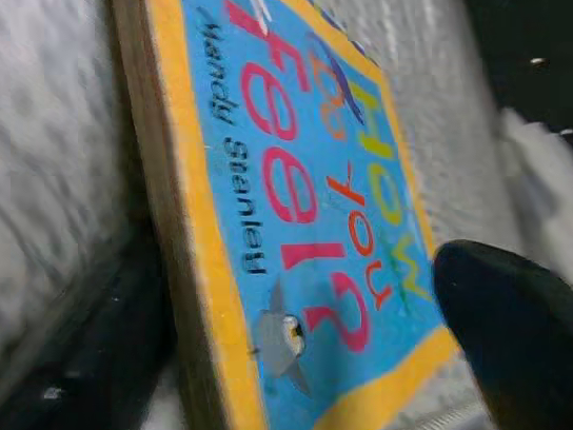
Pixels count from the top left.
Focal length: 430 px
Q1. Compute the depth of the spot at pixel (273, 414) in camera coordinates. Report lengths in inches. Answer in JSON.
A1. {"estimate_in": 3.1}

Q2. camera to the spot at pixel (261, 121) distance pls
Report lengths in inches. Answer in JSON.
A2. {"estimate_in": 4.3}

Q3. At what distance from the camera does the spot at pixel (183, 47) appear? Report lengths in inches. Answer in JSON.
A3. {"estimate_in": 3.5}

